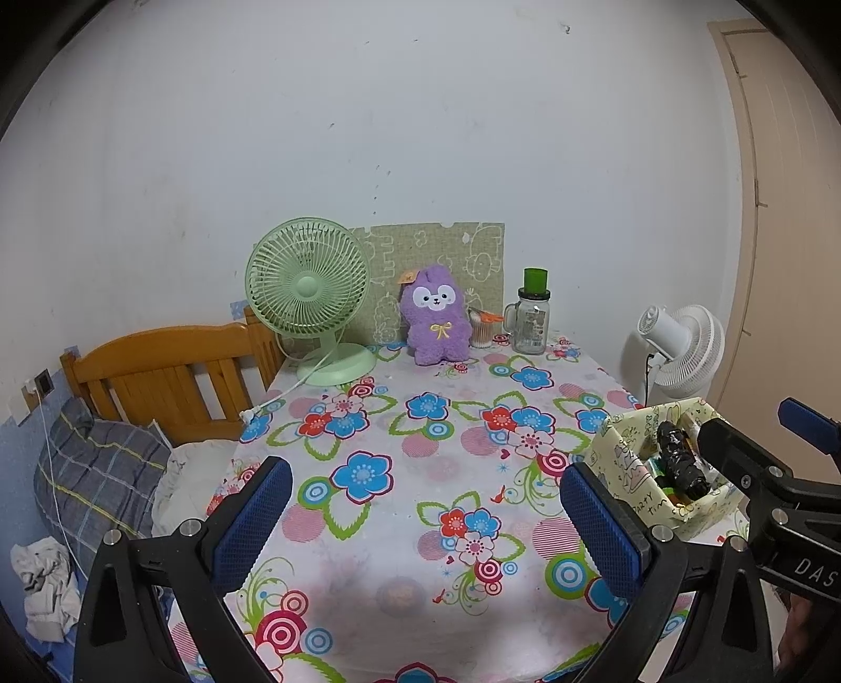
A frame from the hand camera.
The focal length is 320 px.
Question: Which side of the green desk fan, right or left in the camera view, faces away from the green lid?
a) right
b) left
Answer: b)

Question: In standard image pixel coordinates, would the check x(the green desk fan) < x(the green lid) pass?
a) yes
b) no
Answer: a)

